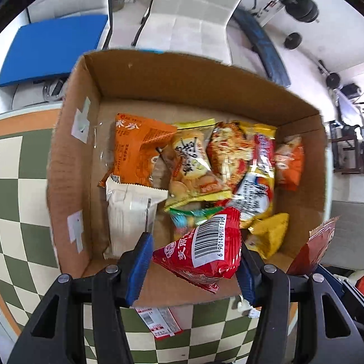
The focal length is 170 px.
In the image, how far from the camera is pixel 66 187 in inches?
5.66

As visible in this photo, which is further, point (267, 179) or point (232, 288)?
point (267, 179)

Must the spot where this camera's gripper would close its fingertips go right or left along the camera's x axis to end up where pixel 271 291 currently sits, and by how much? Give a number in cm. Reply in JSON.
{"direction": "right", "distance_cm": 3.2}

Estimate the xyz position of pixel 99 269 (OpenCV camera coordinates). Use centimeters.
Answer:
(-10.9, 11.2, 18.3)

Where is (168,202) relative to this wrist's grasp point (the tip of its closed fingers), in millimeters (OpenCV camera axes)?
(-21, -16, 82)

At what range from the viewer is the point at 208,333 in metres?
0.26

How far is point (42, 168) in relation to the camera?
0.663 feet

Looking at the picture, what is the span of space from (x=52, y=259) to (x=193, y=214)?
9.63 inches

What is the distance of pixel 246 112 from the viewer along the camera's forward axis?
0.25 m

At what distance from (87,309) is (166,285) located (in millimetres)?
196

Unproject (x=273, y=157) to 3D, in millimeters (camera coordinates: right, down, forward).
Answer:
(137, -38, 230)

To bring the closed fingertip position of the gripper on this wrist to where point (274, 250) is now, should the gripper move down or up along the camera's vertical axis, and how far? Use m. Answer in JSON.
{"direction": "down", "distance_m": 0.067}

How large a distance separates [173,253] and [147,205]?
97mm

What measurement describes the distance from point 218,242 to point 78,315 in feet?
0.28

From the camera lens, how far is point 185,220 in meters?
0.21

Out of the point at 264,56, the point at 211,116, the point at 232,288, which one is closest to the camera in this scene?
the point at 232,288

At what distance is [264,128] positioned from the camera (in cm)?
23.8

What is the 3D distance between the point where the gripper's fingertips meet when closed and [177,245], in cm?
2.7

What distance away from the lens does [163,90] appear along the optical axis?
202mm

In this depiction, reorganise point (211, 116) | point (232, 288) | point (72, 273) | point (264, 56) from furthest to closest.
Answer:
point (264, 56)
point (211, 116)
point (232, 288)
point (72, 273)

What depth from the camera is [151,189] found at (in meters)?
0.20

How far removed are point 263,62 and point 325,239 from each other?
1419 mm

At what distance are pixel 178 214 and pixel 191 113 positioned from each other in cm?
15.0

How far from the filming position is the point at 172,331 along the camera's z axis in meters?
0.24

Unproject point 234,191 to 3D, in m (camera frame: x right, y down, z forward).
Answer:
(0.069, 0.012, 0.221)

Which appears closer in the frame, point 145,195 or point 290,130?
point 145,195

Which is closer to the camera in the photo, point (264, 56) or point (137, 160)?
point (137, 160)
